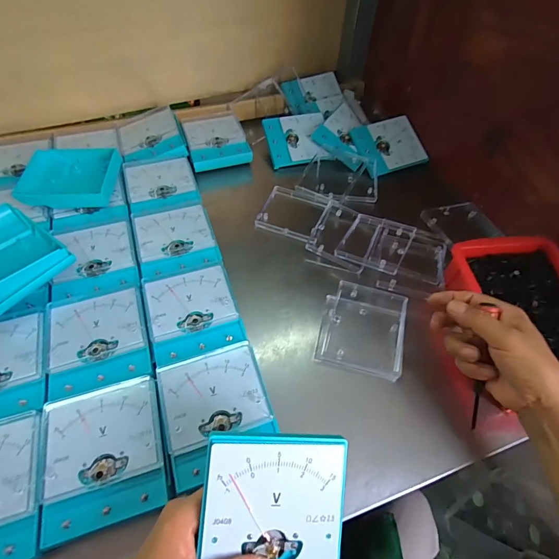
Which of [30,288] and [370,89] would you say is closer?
[30,288]

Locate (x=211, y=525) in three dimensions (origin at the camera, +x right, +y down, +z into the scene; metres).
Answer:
(-0.044, 0.160, 0.224)

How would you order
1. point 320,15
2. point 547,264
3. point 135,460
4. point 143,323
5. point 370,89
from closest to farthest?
point 135,460
point 143,323
point 547,264
point 320,15
point 370,89

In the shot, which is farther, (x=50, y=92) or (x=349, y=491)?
(x=50, y=92)

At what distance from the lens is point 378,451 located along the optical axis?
348 millimetres

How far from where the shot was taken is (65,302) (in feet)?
1.292

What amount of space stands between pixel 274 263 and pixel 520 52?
0.386 metres

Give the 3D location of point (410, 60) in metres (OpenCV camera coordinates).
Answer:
(0.218, -0.365, 0.572)

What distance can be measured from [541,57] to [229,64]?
1.531ft

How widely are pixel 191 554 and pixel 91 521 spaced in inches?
4.54

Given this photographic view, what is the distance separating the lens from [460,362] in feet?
1.092

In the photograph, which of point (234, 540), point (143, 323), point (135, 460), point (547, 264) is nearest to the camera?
point (234, 540)

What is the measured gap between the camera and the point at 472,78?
47.9 cm

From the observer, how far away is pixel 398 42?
583 millimetres

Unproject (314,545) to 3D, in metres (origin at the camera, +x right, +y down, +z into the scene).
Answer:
(0.024, 0.182, 0.235)

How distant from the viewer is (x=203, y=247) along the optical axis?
0.451m

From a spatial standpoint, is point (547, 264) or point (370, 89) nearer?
point (547, 264)

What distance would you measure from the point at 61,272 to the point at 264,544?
361mm

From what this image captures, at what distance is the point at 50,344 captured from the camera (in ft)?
1.186

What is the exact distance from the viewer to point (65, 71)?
54.3 centimetres

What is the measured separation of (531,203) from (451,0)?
11.73 inches

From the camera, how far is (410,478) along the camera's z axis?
33.1cm

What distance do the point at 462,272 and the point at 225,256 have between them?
0.296 m
